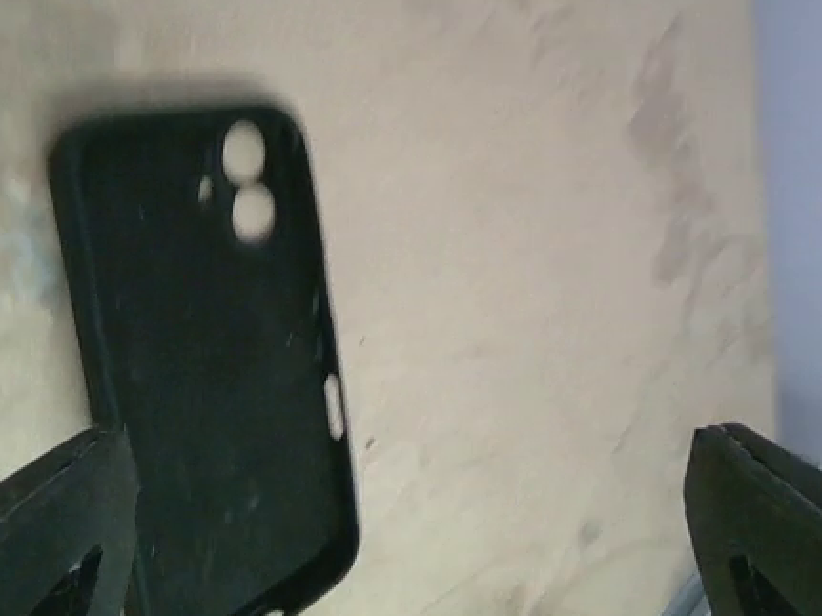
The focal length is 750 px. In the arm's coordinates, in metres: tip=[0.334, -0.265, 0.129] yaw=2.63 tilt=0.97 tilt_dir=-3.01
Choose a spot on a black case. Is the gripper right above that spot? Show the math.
Black case: at (208, 346)
Going straight down, the gripper lands at: (25, 377)
Error right in the picture ≈ 0.047 m
Error up in the picture ≈ 0.004 m
Picture right, in the arm's axes = (cos(yaw), sin(yaw)) = (cos(2.63), sin(2.63)) = (-0.872, 0.490)
Picture up, in the arm's axes = (-sin(yaw), cos(yaw)) = (-0.490, -0.872)
Move = error right * picture right + error up * picture up = 0.047 * (-0.872, 0.490) + 0.004 * (-0.490, -0.872) = (-0.043, 0.020) m
Target = tip + move = (0.334, -0.265) + (-0.043, 0.020) = (0.291, -0.245) m
Length of the move = sqrt((-0.043)^2 + 0.020^2) = 0.047 m
Lined up (within 0.02 m)? 0.047 >= 0.02, so no
